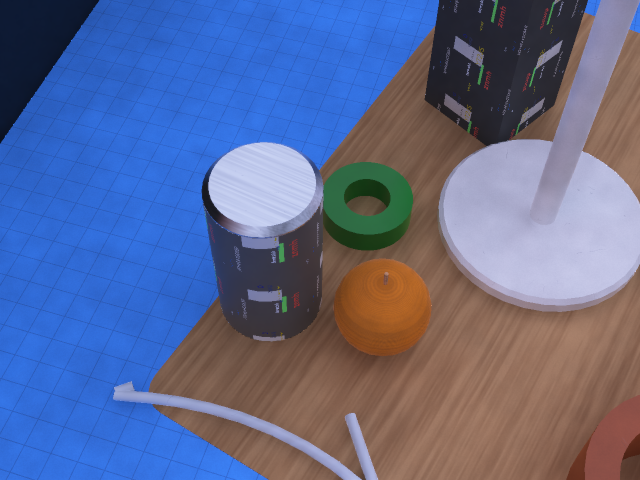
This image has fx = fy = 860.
In this image, the depth of the surface at column 576, row 290 is roughly 555 millimeters.
From the camera's viewpoint, the farther of the surface at column 467, row 78 and the surface at column 193, row 457 is the surface at column 467, row 78.
From where the picture was taken, the can @ column 266, row 238 is about 451 millimeters away.
In this photo, of the surface at column 598, row 152 and the surface at column 204, row 192, the one closer to the camera is the surface at column 204, row 192.
Between the surface at column 51, row 294 and the surface at column 283, row 187, the lens is nearest to the surface at column 283, row 187.
The surface at column 193, row 457 and the can @ column 266, row 238 are 146 millimeters apart.
